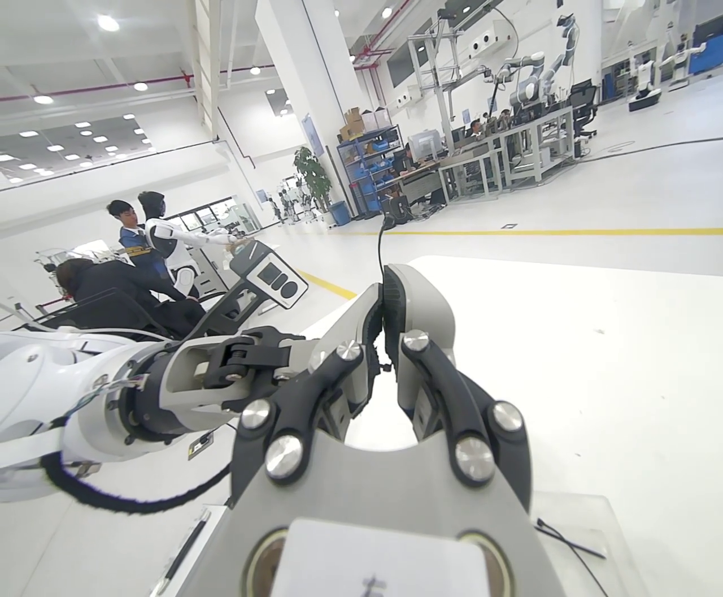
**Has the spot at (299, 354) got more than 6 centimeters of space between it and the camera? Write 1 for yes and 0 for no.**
1

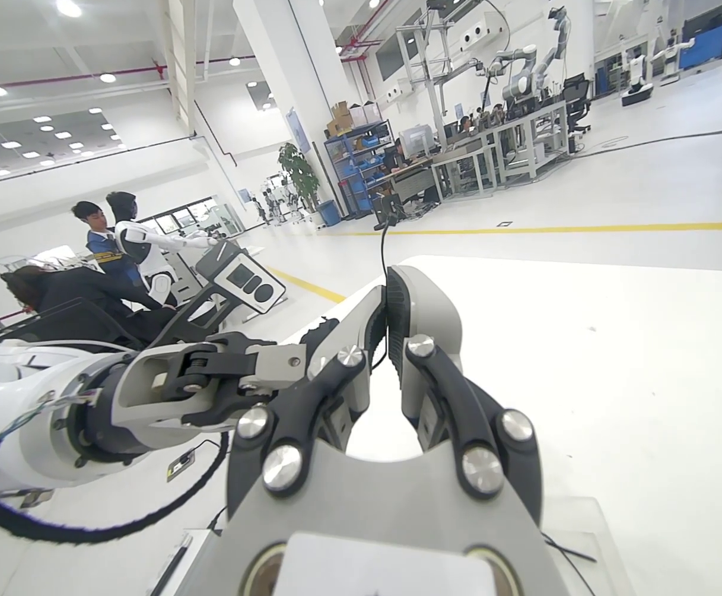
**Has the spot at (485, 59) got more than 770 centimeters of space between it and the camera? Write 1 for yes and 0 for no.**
0

